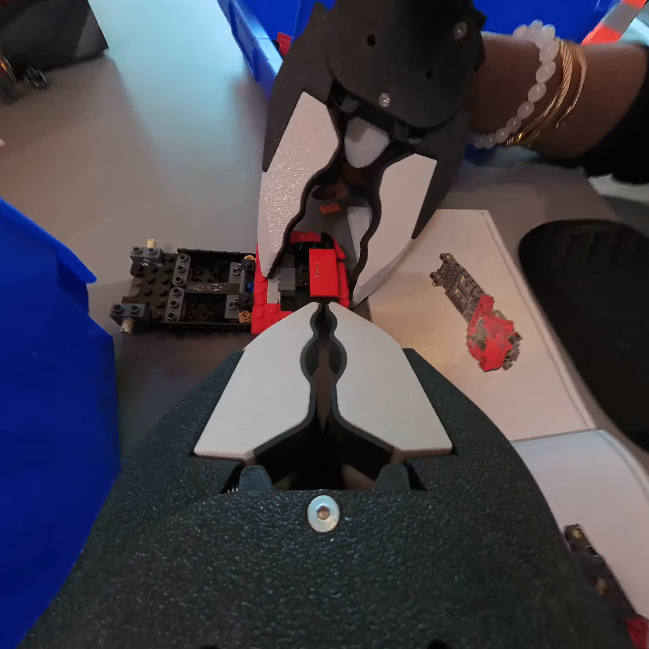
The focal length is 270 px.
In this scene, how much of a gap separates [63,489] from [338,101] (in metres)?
0.199

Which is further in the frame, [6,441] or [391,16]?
[391,16]

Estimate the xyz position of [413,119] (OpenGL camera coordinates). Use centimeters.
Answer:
(4.4, 10.1, -13.3)

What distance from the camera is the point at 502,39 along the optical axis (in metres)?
0.175

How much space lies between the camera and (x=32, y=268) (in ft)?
0.300

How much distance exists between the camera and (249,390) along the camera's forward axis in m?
0.080

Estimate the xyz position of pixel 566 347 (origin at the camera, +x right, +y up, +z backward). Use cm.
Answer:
(16.9, -1.6, -19.1)

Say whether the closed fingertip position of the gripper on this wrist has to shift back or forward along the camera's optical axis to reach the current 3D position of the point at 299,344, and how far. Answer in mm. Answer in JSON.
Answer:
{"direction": "back", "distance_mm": 46}

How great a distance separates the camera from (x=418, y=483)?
0.192ft

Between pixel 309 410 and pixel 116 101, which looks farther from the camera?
pixel 116 101

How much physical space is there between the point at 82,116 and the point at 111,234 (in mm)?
134

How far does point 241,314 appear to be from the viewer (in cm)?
15.8

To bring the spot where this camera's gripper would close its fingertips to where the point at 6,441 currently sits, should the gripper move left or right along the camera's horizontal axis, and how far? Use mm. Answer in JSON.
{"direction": "left", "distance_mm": 77}

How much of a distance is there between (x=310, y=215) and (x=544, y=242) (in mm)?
184

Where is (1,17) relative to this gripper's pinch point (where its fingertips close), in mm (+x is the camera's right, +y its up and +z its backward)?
(-245, 224, -63)

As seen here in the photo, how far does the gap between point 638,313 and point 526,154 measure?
194 mm

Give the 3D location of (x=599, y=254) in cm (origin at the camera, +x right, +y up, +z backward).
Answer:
(21.1, 5.4, -20.9)

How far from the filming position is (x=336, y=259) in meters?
0.171

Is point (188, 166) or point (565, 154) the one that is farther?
point (565, 154)

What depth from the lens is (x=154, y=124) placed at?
0.234 metres

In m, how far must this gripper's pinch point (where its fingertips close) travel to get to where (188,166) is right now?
0.176

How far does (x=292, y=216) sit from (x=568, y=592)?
0.506 feet

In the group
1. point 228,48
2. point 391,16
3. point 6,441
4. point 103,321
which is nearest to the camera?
point 6,441

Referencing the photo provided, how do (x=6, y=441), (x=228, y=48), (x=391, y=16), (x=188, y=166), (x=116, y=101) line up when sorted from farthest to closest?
(x=228, y=48) → (x=116, y=101) → (x=188, y=166) → (x=391, y=16) → (x=6, y=441)

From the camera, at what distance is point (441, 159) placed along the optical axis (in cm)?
14.4

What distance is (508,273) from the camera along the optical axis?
21.3 centimetres

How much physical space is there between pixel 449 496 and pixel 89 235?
239mm
